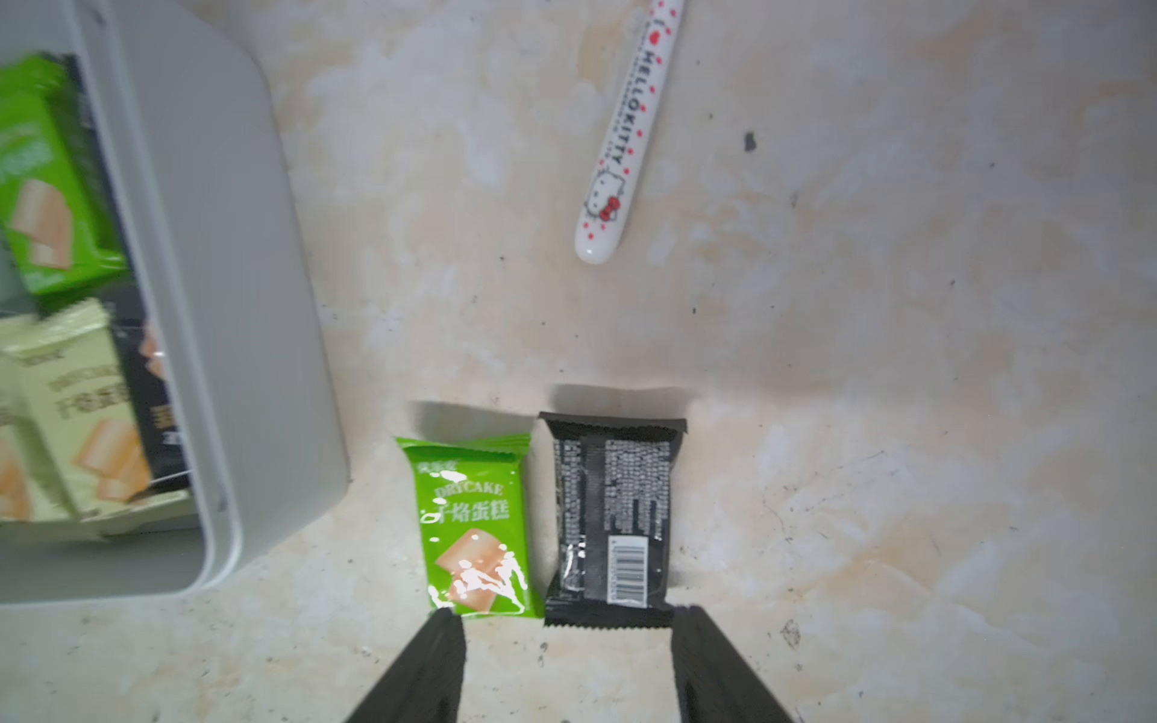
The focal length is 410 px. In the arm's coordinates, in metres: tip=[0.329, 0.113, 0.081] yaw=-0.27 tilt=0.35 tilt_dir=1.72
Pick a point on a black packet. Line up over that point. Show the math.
Black packet: pixel (612, 455)
Where the gripper would land: (595, 501)
Gap right in the image ≈ 0.006 m
Gap up in the image ≈ 0.016 m
Image right, in the arm's axes = (cos(yaw), sin(yaw)) = (cos(-0.27), sin(-0.27)) = (0.964, -0.267)
Image up, in the arm's axes = (-sin(yaw), cos(yaw)) = (0.267, 0.964)
Move = gap right × image right + gap up × image up = 0.006 × (0.964, -0.267) + 0.016 × (0.267, 0.964) = (0.010, 0.014) m
Target = tip + move = (0.329, 0.113) + (0.010, 0.014) = (0.339, 0.127) m
Length of the move = √(0.010² + 0.014²) = 0.017 m
Lined up to begin with (within 0.02 m)? 0.017 < 0.02, so yes
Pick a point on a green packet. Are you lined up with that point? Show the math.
Green packet: pixel (467, 478)
Where the gripper would land: (595, 501)
Gap right in the image ≈ -0.048 m
Gap up in the image ≈ 0.006 m
Image right, in the arm's axes = (cos(yaw), sin(yaw)) = (cos(-0.27), sin(-0.27)) = (0.964, -0.267)
Image up, in the arm's axes = (-sin(yaw), cos(yaw)) = (0.267, 0.964)
Move = gap right × image right + gap up × image up = -0.048 × (0.964, -0.267) + 0.006 × (0.267, 0.964) = (-0.045, 0.019) m
Target = tip + move = (0.329, 0.113) + (-0.045, 0.019) = (0.284, 0.132) m
Length of the move = √((-0.045)² + 0.019²) = 0.049 m
Lined up (within 0.02 m)? 0.049 ≥ 0.02, so no
